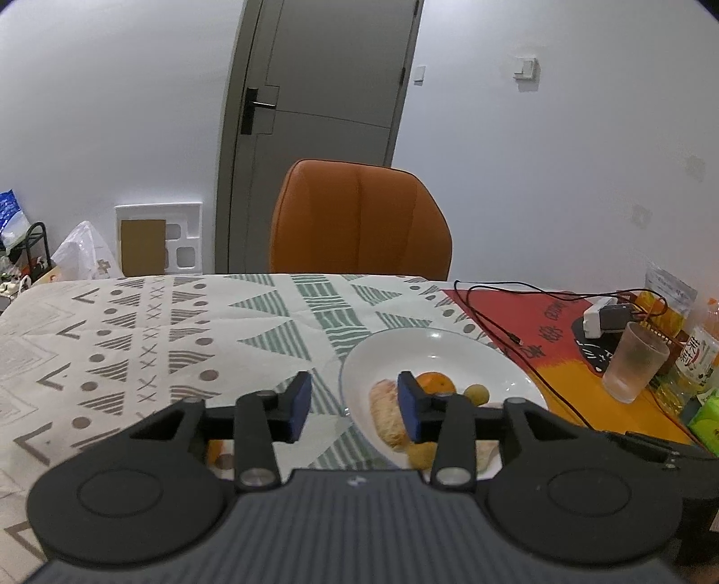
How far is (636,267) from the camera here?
0.587m

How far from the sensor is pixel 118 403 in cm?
22.4

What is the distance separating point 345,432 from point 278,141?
1.495m

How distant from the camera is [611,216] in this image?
63.8 centimetres

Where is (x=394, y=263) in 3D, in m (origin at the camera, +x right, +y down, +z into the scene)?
(0.097, -0.094, 0.834)

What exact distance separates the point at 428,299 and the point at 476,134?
910mm

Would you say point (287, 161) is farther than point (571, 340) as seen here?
Yes

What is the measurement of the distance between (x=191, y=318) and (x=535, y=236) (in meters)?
0.932

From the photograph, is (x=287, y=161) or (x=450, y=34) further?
(x=287, y=161)

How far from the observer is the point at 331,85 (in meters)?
1.367

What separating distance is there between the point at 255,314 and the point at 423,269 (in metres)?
0.535

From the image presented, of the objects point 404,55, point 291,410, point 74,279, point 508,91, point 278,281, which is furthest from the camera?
point 404,55

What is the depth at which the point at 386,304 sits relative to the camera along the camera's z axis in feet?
1.529

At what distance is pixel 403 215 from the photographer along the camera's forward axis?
31.83 inches

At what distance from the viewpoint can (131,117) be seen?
109.6 centimetres

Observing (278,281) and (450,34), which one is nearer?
(278,281)

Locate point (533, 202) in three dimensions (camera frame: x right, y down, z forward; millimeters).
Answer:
(540, -298, 884)

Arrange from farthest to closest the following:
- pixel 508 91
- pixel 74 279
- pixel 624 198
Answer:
pixel 74 279, pixel 508 91, pixel 624 198

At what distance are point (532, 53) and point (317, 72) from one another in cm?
98.4

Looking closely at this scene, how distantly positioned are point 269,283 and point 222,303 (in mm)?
85

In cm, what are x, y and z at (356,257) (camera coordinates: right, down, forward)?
(0.1, -10.4, 80.5)

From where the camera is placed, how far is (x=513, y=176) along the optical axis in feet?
3.091

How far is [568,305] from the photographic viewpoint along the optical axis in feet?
2.076
